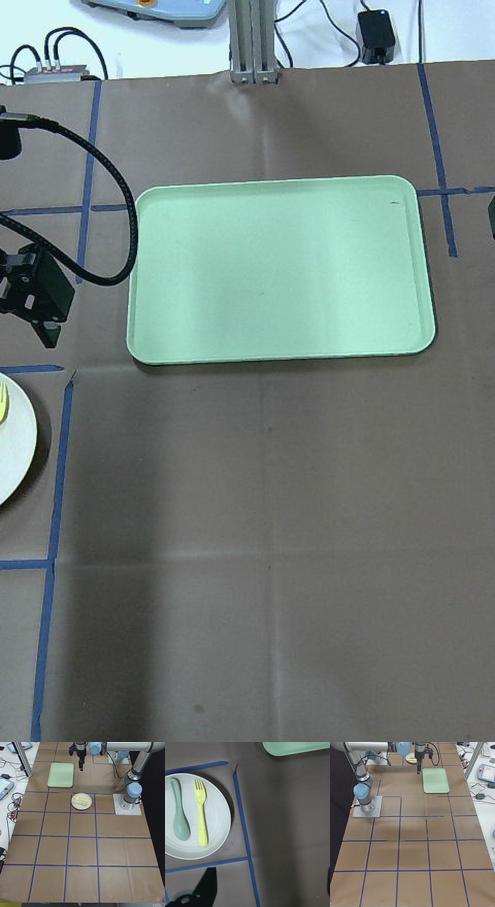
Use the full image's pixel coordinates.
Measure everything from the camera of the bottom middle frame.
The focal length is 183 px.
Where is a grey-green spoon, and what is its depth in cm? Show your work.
Pixel: (179, 815)
Opposite edges: (171, 778), (184, 840)
Span in the image = √((184 - 171)² + (840 - 778)²) = 63 px
Physical span ≈ 15.1 cm
Distance = focal length × physical span / span in the image = 183 × 15.1 / 63 = 43.9 cm
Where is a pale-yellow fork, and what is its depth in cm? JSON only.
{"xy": [200, 813], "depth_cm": 42.4}
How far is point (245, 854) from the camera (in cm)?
46.8
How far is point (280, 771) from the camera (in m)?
0.415
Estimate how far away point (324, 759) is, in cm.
41.0
